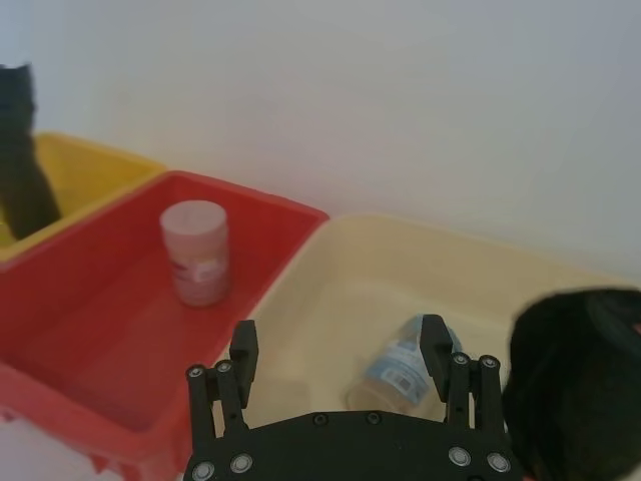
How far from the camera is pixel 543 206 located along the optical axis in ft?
1.041

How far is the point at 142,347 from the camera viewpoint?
0.988 feet

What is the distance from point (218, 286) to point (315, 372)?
0.110m

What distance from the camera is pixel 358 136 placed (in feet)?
1.137

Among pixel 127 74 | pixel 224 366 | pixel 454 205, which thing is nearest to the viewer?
pixel 224 366

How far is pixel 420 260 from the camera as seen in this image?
318mm

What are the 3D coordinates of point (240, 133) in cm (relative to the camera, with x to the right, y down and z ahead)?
(-7.6, -10.7, 39.3)

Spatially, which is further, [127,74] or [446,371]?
[127,74]

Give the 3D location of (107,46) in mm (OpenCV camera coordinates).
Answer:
(-212, -197, 396)

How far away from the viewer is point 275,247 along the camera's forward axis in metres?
0.365

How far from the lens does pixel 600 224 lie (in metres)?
0.307

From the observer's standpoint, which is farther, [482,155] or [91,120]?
[91,120]

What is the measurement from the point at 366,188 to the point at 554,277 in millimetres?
171

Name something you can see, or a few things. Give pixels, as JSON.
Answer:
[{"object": "fallen blue-capped bottle", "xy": [401, 366]}, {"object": "garbage bag", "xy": [567, 385]}]

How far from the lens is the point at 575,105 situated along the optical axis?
0.270 metres

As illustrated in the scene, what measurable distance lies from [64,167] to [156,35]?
0.580 ft

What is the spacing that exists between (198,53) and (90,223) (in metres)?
0.181

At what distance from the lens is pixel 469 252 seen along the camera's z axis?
29.8cm
